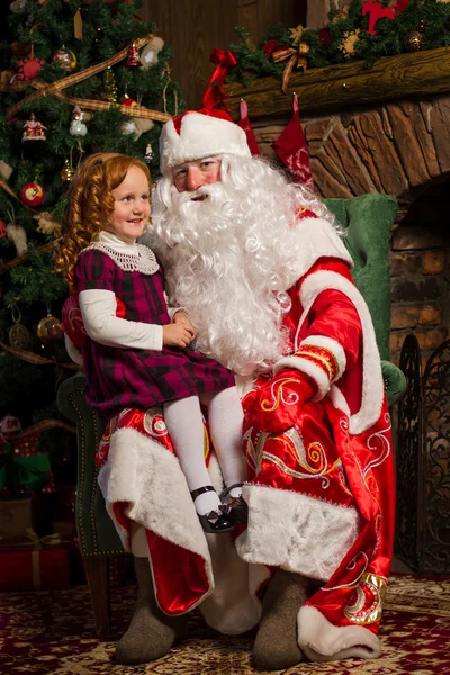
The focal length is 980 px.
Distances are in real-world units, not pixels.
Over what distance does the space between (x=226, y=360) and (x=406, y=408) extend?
128cm

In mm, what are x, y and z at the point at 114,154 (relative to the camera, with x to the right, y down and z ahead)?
(-290, -479, 2570)

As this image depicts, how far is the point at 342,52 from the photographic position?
381 cm

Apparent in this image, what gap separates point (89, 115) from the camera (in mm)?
3604

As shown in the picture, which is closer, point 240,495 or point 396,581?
point 240,495

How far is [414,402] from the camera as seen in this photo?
3531mm

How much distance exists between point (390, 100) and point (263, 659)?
90.5 inches

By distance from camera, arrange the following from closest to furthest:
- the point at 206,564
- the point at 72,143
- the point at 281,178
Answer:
the point at 206,564
the point at 281,178
the point at 72,143

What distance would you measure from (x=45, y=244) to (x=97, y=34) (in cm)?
82

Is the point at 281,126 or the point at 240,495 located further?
the point at 281,126

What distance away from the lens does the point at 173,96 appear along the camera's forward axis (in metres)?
3.89

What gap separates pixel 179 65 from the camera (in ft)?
15.3

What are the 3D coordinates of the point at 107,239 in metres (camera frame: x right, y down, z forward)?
(-0.30, -0.25, 2.53)

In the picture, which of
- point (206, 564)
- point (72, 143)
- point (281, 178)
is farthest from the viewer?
point (72, 143)

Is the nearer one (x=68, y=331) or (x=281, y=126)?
(x=68, y=331)

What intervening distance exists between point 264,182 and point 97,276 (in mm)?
592

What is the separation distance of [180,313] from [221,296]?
12 centimetres

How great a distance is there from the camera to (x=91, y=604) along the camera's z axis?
2.90 m

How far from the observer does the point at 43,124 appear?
3.57m

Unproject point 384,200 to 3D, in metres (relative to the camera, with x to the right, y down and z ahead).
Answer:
(0.51, -0.44, 3.15)

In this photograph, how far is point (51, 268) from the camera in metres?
3.56

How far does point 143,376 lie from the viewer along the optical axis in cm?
242

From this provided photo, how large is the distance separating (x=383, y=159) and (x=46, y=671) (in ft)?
7.66
